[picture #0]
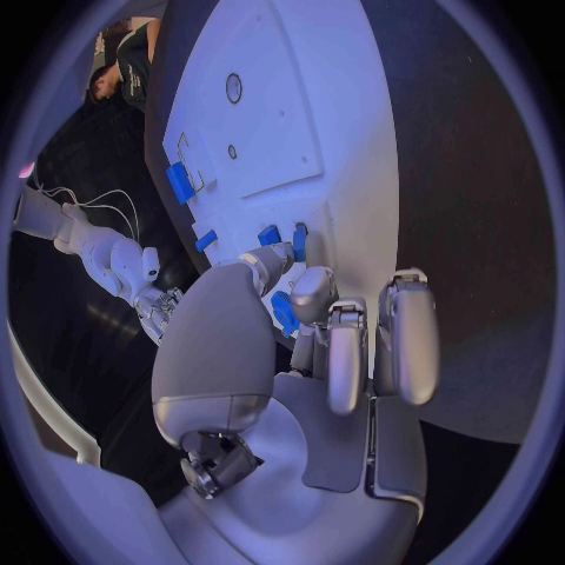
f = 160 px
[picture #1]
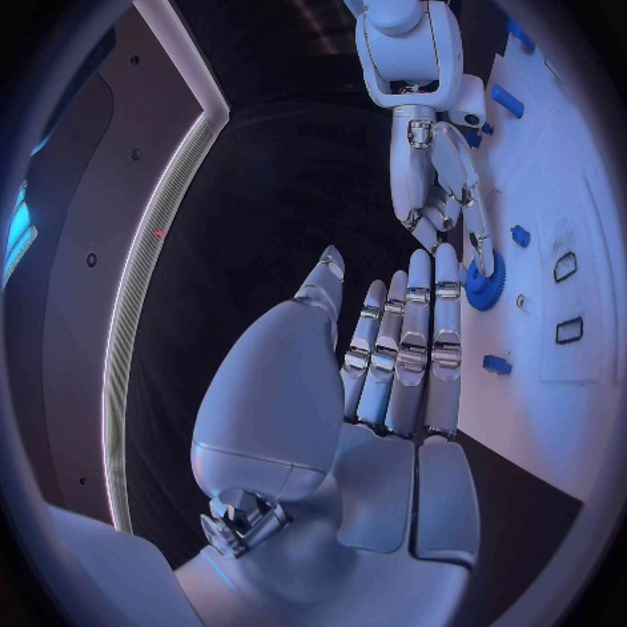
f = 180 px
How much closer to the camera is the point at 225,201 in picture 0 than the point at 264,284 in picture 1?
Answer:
553mm
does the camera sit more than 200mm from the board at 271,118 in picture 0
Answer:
no
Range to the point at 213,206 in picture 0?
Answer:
245mm
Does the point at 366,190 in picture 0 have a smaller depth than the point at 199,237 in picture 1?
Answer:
yes
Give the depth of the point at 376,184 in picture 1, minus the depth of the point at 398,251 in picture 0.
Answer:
610mm
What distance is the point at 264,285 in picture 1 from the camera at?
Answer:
769mm
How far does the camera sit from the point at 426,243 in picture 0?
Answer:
91mm
